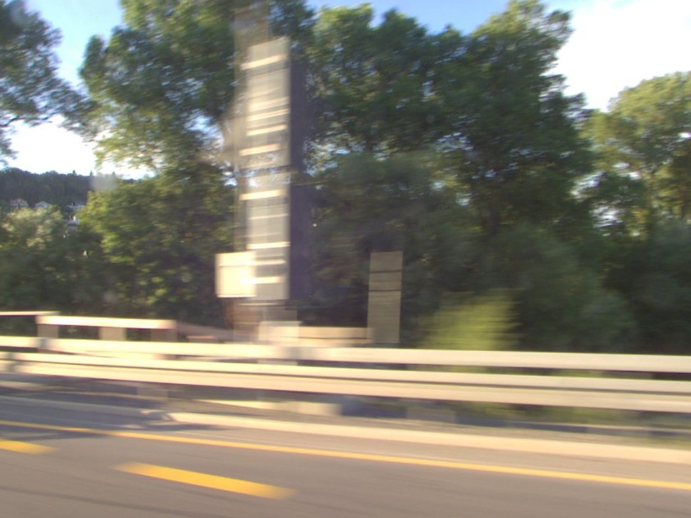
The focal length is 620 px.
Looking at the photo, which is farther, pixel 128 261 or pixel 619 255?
pixel 619 255

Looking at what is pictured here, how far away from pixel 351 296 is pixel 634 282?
33.8 meters

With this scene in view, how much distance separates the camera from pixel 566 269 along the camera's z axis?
39.9 m

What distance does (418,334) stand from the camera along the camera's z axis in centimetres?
3794

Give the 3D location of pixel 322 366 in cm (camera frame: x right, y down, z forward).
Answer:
(-31, 137, 815)

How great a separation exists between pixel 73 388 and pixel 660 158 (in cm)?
7599

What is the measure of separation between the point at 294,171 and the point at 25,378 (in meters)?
6.03

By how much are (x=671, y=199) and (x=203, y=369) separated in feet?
268

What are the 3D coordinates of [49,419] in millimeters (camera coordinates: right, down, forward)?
(-3893, 2018, 7560)

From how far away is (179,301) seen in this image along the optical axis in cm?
3866

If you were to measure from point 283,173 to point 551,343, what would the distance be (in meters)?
35.1

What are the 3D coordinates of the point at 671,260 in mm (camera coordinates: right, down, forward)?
(26372, 280, 55302)

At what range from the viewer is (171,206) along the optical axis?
1709 inches

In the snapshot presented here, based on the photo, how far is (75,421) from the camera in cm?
750

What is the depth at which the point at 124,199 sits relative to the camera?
41636mm

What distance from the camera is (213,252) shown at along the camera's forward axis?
4112cm

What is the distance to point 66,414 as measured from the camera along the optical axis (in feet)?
25.9

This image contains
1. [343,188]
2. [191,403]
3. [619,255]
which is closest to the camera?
[191,403]

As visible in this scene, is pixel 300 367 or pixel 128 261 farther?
pixel 128 261

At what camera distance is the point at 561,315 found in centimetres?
4107

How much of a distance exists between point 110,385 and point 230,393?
2.74 metres

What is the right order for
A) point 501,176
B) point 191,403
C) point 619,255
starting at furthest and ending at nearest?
1. point 619,255
2. point 501,176
3. point 191,403

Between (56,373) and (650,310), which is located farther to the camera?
(650,310)
